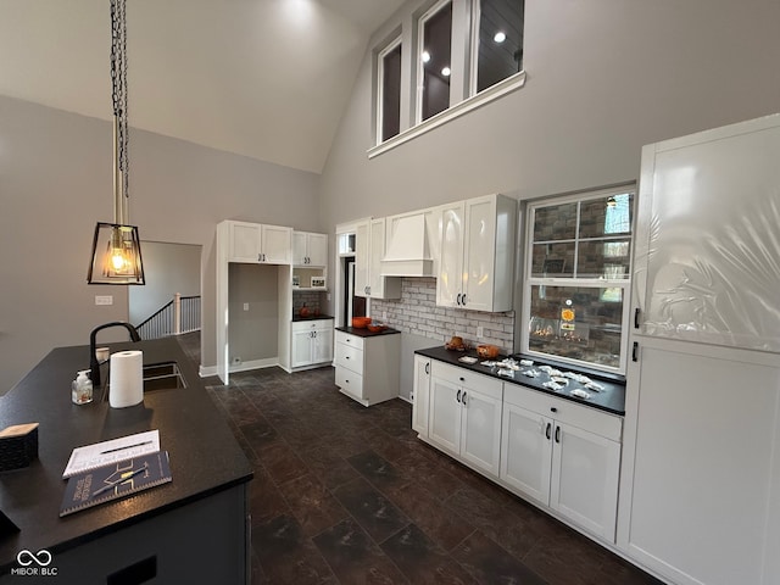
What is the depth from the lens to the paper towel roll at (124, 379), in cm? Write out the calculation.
Edge pixels: (126, 350), (126, 407)
Real size parallel to the image plane ~ 31.3 cm
Size in the image = 407 - 350 = 57 px
Focal length ~ 310 px
Distance from the camera = focal length * real size / size in the image = 310 * 31.3 / 57 = 170.2 cm
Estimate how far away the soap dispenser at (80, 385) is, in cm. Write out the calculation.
Edge pixels: (82, 370), (82, 404)
Real size parallel to the image plane ~ 19.5 cm
Size in the image = 404 - 370 = 34 px
Distance from the camera = focal length * real size / size in the image = 310 * 19.5 / 34 = 177.8 cm
